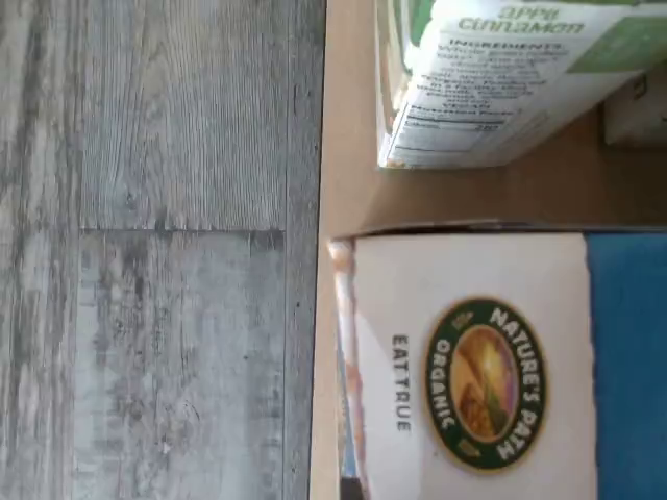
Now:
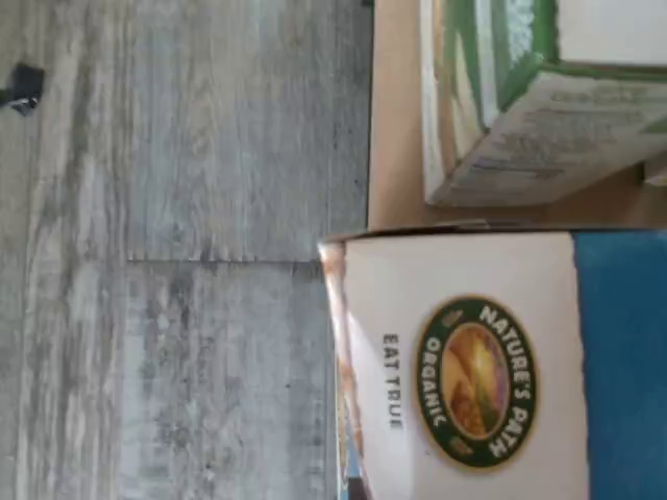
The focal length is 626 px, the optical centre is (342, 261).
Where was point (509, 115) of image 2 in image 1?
[423, 50]
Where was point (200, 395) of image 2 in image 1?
[156, 367]
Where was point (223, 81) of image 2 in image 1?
[178, 43]
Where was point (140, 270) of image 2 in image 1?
[92, 239]
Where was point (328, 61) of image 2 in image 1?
[288, 23]
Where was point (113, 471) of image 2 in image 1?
[66, 444]
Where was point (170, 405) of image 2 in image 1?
[124, 378]
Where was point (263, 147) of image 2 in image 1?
[220, 112]
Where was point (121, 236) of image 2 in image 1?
[73, 204]
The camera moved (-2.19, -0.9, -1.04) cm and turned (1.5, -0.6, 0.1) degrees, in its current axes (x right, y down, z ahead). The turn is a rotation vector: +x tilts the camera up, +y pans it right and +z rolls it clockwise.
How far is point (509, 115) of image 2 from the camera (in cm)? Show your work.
In image 1: (423, 50)
Lens distortion: small
Without the rotation = (423, 50) rotated by (-1.5, 0.6, -0.1) degrees = (429, 68)
Disparity in x = 429 - 509 = -80 px
Pixels from centre = 429 - 342 = 87 px
Depth = (focal length * move right - pixels from centre * move ahead) / disparity = (626 * (-2.19) - 87 * (-1.04)) / (-80) = (-1370.94 - (-90.48)) / (-80) = -1280.46 / (-80) = 16.0 cm
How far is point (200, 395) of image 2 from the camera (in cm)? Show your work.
In image 1: (156, 367)
Lens distortion: small
Without the rotation = (156, 367) rotated by (-1.5, 0.6, -0.1) degrees = (162, 384)
Disparity in x = 162 - 200 = -38 px
Pixels from centre = 162 - 342 = -180 px
Depth = (focal length * move right - pixels from centre * move ahead) / disparity = (626 * (-2.19) - (-180) * (-1.04)) / (-38) = (-1370.94 - 187.2) / (-38) = -1558.14 / (-38) = 41.0 cm
